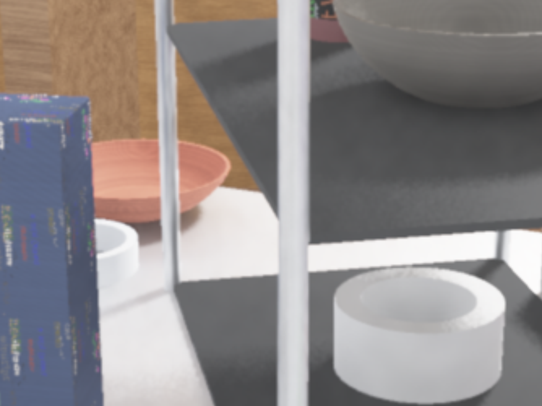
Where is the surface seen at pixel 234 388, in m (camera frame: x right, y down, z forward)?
(-0.024, 0.120, 0.949)

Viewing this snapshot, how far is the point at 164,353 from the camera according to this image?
1.012 metres

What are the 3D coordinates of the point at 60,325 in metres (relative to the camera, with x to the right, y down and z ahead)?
(-0.122, 0.071, 0.848)

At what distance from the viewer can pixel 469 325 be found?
0.926 meters

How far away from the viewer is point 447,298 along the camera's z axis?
3.281ft

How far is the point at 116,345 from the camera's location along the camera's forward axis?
1025 mm

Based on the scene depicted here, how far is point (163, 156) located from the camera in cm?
108.2

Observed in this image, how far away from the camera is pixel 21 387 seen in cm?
86.6

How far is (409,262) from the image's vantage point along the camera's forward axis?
1.172 m

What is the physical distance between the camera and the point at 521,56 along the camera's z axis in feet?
2.579
